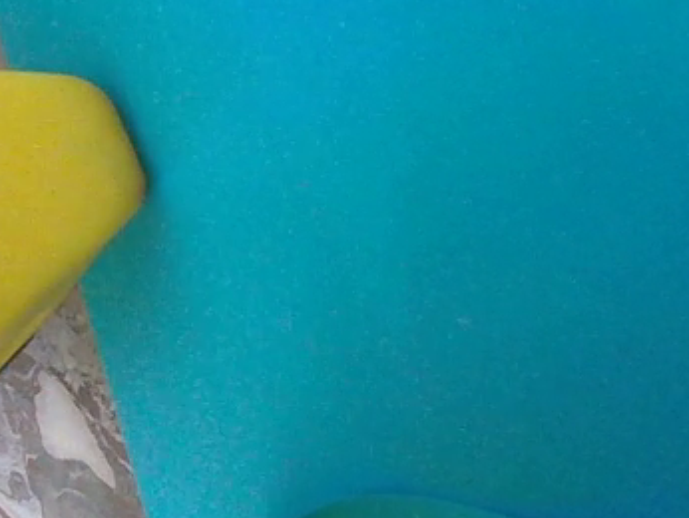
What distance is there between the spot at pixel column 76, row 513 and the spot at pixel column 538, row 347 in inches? about 3.9 inches
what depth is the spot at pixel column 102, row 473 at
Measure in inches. about 4.6 inches
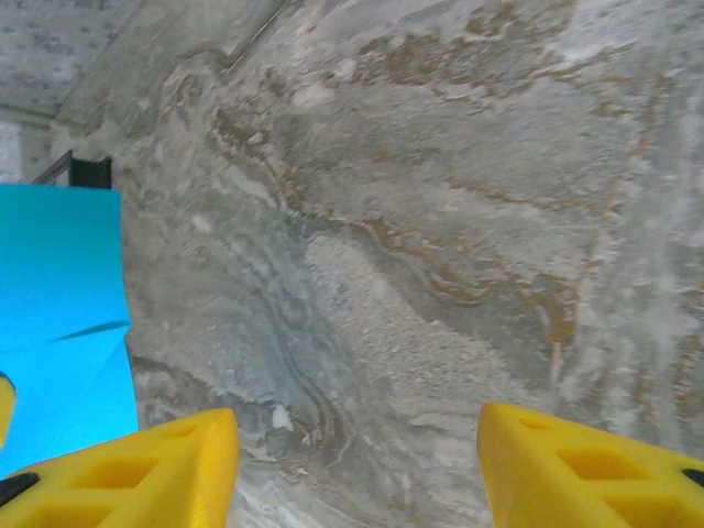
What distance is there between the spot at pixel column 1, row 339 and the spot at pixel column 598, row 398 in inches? about 12.9 inches
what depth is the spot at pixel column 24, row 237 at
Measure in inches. about 10.7 inches
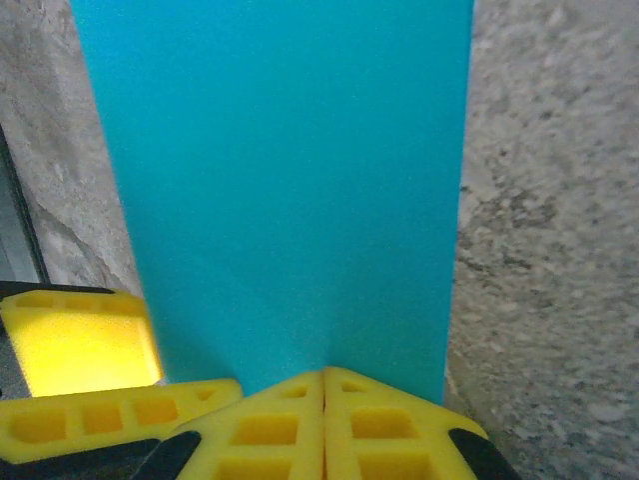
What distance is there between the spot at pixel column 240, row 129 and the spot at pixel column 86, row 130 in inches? about 4.3 inches
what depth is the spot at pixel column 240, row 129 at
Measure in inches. about 3.6 inches
